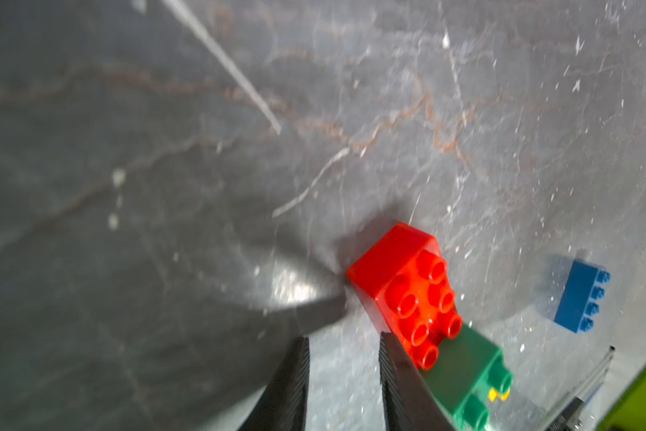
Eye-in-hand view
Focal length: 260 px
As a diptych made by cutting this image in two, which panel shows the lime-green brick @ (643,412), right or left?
right

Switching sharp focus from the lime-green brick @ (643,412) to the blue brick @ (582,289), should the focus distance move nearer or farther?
farther

